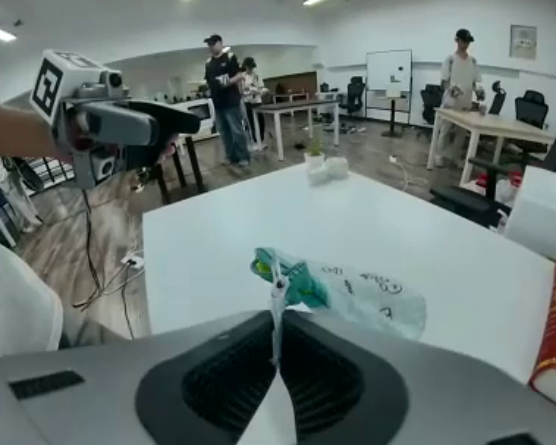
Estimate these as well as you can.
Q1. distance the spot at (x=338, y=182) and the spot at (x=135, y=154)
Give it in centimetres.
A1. Around 51.2cm, point to point.

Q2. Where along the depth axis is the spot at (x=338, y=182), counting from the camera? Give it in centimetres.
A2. It's 61.6cm away.

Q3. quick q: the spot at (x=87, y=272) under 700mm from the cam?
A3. No.

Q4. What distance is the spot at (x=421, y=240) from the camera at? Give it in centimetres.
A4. Maybe 37.6cm.

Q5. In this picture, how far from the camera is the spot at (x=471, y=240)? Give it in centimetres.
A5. About 35.0cm.

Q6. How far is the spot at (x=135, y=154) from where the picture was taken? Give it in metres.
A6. The camera is 0.249m from the spot at (x=135, y=154).

